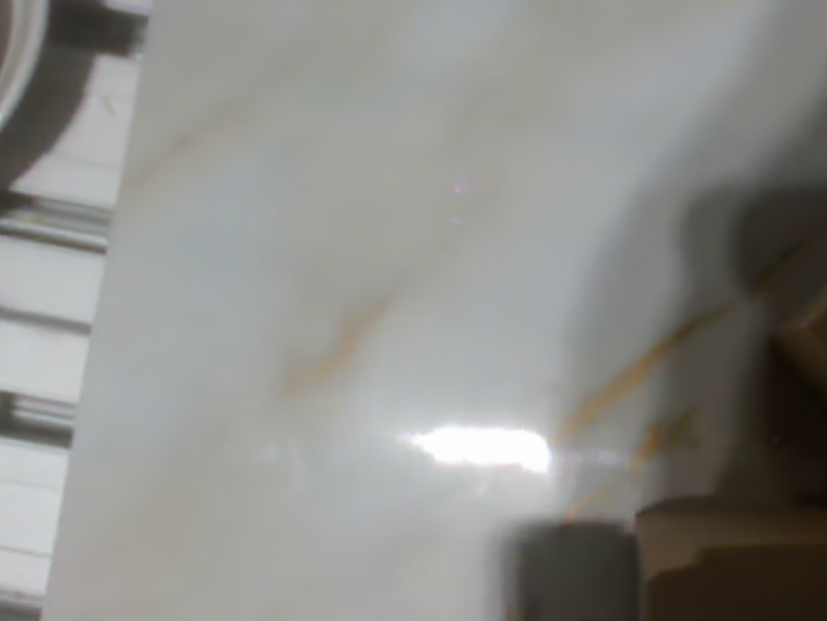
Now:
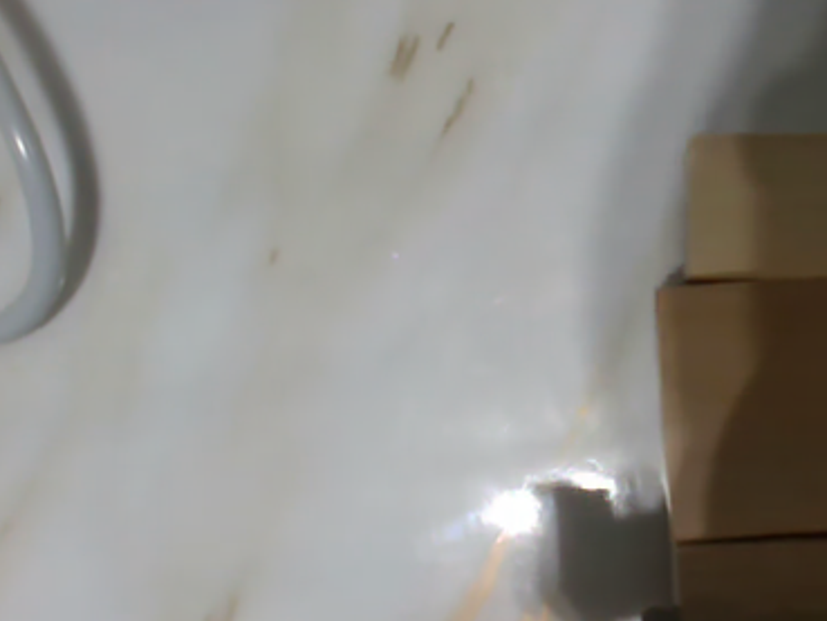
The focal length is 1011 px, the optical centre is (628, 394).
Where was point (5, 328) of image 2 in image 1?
out of view
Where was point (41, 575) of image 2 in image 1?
[202, 203]
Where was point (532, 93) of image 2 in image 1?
out of view
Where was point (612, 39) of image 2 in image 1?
out of view
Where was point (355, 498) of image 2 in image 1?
[538, 252]
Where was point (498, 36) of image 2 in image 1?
out of view
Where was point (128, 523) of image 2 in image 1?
[310, 188]
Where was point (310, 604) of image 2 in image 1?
[454, 336]
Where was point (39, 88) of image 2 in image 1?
out of view
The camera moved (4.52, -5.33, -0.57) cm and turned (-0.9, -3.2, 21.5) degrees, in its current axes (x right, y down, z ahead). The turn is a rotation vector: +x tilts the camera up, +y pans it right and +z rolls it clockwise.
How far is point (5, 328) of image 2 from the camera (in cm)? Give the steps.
Match in image 1: out of view, so can't triangulate
Estimated depth ≈ 23.2 cm
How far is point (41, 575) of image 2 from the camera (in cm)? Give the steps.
Match in image 1: (202, 203)
Lens distortion: small
With the camera's turn undone = (202, 203) rotated by (0.9, 3.2, -21.5) degrees = (223, 347)
Parallax in y = 347 - 575 = -228 px
Pixels from centre = 347 - 394 = -47 px
Depth = (focal length · move down - pixels from centre · move ahead) / parallax = (1011 · (-5.33) - (-47) · (-0.57)) / (-228) = (-5388.63 - 26.79) / (-228) = -5415.42 / (-228) = 23.8 cm
